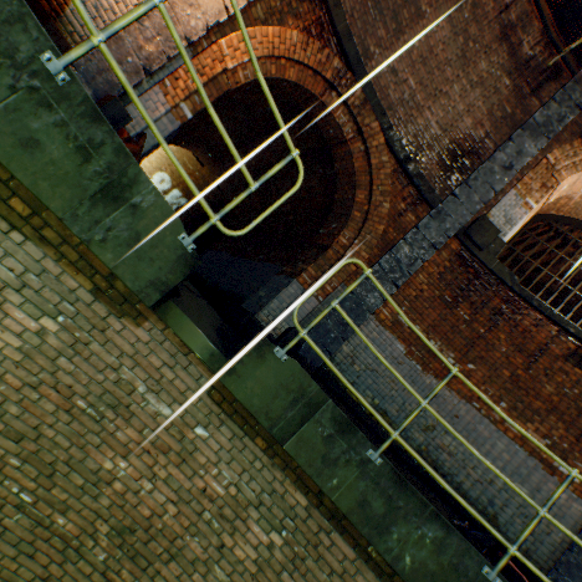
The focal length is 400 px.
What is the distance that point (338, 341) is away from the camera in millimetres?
7544

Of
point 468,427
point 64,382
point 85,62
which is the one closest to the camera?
point 64,382

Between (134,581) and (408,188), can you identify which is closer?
(134,581)

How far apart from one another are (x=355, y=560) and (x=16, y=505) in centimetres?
332

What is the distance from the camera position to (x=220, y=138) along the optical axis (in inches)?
566

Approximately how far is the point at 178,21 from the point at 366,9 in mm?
3676

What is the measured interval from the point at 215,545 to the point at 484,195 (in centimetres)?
813

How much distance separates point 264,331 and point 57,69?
5.02 meters

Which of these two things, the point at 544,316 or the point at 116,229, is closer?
the point at 116,229

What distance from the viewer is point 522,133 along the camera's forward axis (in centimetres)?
893

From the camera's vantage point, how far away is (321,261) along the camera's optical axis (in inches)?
310

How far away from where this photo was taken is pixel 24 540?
3582 millimetres

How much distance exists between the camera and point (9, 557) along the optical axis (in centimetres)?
355

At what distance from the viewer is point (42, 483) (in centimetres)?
361

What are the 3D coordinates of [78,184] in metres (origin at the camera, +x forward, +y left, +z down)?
(2.84, 1.48, -0.73)

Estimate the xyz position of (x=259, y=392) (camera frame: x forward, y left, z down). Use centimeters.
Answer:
(392, 31, 102)

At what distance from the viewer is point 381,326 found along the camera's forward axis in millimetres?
7916

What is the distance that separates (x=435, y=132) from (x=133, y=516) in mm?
8668

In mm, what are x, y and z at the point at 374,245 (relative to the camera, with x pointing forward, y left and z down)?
(7970, -1674, -877)

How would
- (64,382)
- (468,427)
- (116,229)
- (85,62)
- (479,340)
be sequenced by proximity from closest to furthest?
(116,229)
(64,382)
(85,62)
(468,427)
(479,340)

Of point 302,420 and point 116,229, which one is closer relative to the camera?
point 116,229

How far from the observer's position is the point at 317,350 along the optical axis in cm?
405

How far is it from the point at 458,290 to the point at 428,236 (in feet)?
4.18
